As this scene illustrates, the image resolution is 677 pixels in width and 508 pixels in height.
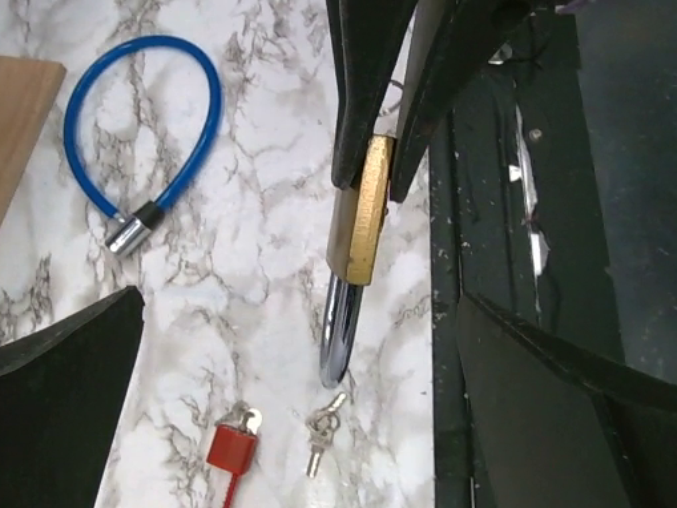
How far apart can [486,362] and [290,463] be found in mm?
345

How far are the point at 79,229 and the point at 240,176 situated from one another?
0.173m

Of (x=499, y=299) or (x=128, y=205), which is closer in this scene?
(x=499, y=299)

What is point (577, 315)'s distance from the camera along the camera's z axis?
439mm

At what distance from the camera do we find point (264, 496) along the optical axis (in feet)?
1.397

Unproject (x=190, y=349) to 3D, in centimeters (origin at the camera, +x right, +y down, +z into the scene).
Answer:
(-13.4, 8.6, 46.8)

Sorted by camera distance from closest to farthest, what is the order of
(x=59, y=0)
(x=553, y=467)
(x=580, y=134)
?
(x=553, y=467), (x=580, y=134), (x=59, y=0)

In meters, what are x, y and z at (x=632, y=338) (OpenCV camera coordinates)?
(0.238, 0.068, 0.429)

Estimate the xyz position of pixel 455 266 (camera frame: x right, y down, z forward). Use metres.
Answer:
(0.104, 0.011, 0.470)

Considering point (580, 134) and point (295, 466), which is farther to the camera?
point (580, 134)

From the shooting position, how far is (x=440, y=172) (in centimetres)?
49.6

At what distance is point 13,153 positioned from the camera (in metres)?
0.540

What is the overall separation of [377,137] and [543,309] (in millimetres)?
339

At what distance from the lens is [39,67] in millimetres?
571

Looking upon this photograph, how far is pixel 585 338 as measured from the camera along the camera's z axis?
43.3 cm

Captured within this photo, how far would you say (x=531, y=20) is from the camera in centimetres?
52.3

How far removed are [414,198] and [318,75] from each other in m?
0.171

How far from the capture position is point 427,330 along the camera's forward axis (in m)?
0.449

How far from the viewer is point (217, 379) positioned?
45.8cm

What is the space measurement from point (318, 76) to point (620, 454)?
515 millimetres

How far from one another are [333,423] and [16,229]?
38.0 centimetres

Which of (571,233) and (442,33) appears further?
(571,233)

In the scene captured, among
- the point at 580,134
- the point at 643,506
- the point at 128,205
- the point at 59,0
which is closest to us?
the point at 643,506
